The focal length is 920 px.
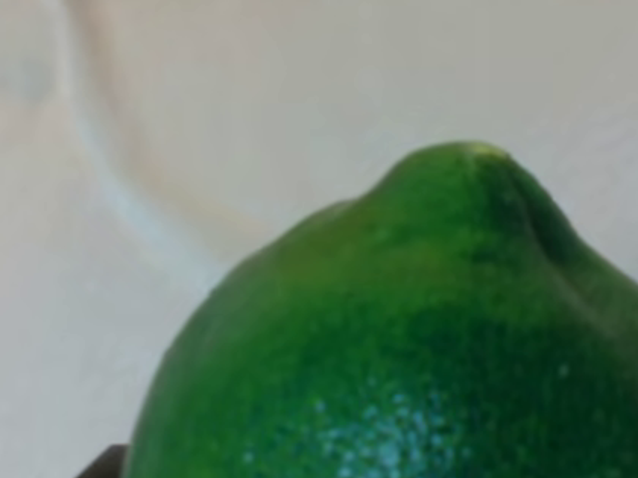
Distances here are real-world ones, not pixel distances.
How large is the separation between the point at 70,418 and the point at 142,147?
95 millimetres

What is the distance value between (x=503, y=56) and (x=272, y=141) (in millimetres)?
75

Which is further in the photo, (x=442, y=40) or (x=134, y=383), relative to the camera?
(x=134, y=383)

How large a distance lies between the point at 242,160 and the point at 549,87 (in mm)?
97

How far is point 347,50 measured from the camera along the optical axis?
0.28m

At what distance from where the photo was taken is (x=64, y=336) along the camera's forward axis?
0.31m

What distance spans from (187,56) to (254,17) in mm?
24

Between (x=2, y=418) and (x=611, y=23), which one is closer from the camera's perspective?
(x=611, y=23)

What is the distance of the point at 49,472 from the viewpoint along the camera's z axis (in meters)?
0.32

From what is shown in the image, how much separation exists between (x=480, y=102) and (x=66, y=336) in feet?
0.50

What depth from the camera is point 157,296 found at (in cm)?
30.2

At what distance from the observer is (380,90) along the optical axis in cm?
28.5

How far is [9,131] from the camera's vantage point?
11.59 inches

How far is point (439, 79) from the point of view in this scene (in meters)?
0.28

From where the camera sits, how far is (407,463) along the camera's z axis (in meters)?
0.07

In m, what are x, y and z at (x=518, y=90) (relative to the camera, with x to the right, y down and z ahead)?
(0.061, -0.045, 0.283)

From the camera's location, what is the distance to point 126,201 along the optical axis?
296mm

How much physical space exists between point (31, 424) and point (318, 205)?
12.2 cm

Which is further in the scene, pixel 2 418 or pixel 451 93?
pixel 2 418

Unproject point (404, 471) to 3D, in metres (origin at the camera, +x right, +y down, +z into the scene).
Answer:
(0.006, 0.017, 0.066)

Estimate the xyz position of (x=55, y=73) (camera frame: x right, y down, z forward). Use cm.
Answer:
(-8.0, -5.0, 29.0)
